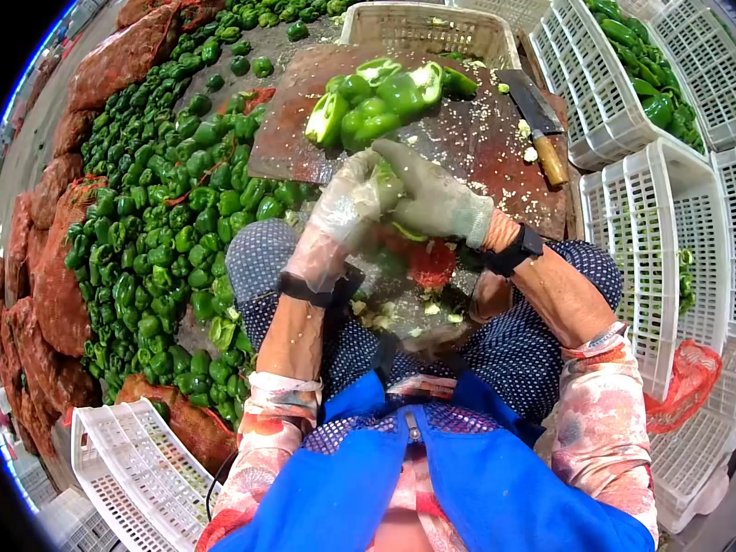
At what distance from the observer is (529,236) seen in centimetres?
22.7

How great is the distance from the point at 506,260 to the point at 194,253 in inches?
27.83

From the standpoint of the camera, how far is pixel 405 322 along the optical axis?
2.318 feet

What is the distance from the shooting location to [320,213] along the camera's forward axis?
0.268 meters

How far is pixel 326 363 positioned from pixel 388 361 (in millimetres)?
98

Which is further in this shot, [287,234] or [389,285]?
[389,285]

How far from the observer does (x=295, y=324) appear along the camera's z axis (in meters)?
0.284

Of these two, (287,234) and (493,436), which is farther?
(287,234)

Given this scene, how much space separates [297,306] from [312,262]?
0.165 ft

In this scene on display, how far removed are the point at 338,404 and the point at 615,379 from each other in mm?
325

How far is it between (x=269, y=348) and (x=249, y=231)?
0.137m

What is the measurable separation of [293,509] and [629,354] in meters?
0.338

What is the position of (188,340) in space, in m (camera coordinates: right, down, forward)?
(-0.571, 0.192, 0.744)

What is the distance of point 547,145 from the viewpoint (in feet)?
1.139

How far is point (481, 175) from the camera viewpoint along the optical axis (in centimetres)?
38.4

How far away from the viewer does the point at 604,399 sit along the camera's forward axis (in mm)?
162

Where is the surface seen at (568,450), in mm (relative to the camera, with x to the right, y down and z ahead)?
(170, 154, 165)

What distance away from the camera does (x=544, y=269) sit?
22.7 cm

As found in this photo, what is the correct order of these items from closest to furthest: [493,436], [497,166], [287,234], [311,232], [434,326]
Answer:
[493,436] < [311,232] < [287,234] < [497,166] < [434,326]

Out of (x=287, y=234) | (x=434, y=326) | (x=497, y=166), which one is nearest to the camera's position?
(x=287, y=234)

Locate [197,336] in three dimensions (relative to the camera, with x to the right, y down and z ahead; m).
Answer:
(-0.531, 0.178, 0.744)

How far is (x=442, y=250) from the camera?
1.358 feet
